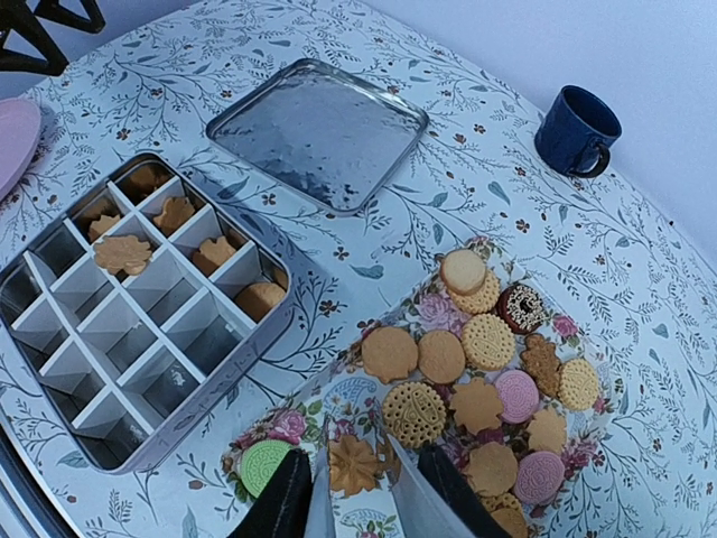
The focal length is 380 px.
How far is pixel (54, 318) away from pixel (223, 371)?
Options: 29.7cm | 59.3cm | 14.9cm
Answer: 14.9cm
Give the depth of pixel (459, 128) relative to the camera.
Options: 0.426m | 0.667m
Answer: 0.426m
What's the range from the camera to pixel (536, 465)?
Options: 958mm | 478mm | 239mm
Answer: 239mm
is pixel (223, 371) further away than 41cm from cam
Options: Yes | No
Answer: No
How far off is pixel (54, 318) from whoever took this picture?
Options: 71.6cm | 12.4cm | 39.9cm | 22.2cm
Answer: 22.2cm
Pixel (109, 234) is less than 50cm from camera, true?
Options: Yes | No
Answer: Yes
